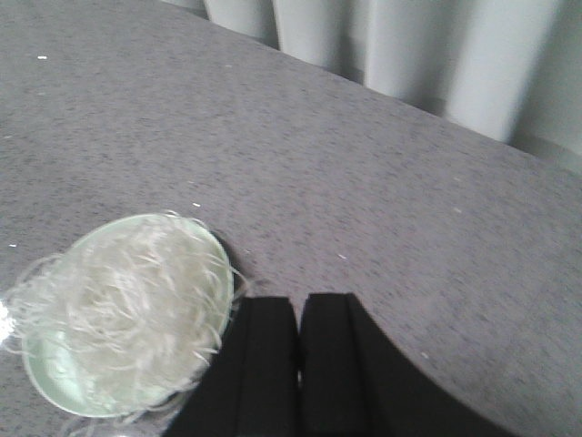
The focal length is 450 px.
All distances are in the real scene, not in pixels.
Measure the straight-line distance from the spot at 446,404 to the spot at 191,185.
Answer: Approx. 42.8 centimetres
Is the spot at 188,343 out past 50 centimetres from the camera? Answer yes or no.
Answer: No
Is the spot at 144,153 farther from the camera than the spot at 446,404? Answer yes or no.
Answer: Yes
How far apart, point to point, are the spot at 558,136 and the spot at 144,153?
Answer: Approx. 43.7 centimetres
